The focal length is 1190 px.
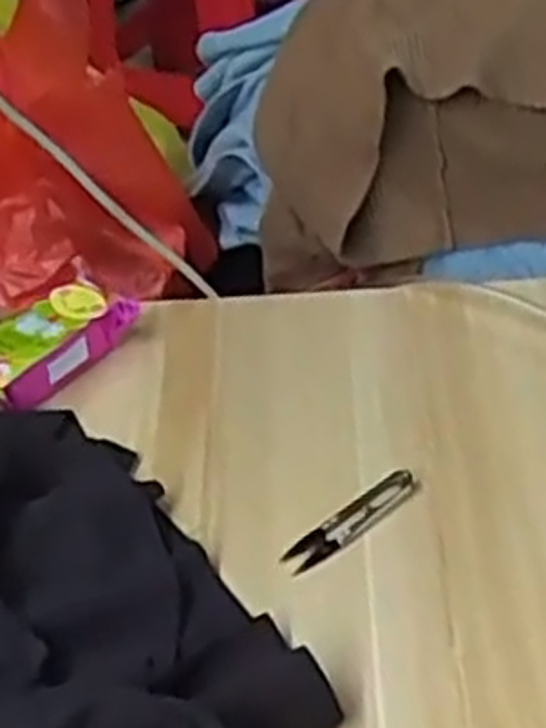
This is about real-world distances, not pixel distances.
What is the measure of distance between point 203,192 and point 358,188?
209mm

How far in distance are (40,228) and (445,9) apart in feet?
1.308

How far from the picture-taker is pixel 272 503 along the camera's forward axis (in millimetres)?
769

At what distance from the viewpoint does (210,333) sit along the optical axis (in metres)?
0.902

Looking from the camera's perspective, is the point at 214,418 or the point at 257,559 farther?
the point at 214,418

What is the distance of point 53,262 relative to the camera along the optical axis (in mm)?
1062

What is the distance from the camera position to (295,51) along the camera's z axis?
1026 mm

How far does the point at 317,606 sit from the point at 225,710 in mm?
98

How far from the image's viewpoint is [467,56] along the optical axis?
913 millimetres

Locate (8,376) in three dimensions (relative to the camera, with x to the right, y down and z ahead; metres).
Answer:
(-0.179, 0.008, 0.814)

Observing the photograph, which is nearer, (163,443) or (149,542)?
(149,542)

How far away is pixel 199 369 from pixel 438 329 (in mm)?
182

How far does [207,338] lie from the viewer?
0.897 m

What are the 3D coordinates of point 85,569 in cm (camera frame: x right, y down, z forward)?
(-10.8, 11.9, 69.6)

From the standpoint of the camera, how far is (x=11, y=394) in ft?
2.695

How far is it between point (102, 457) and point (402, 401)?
20.9 centimetres

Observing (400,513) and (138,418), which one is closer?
(400,513)

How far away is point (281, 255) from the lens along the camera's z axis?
1037mm

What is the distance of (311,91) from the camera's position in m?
0.960

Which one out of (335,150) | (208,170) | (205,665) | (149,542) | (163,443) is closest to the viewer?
(205,665)

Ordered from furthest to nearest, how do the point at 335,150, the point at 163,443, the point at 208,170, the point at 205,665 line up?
the point at 208,170
the point at 335,150
the point at 163,443
the point at 205,665

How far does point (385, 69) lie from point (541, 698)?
1.588 ft

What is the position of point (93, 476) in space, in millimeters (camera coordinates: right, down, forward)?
(-115, 72, 774)
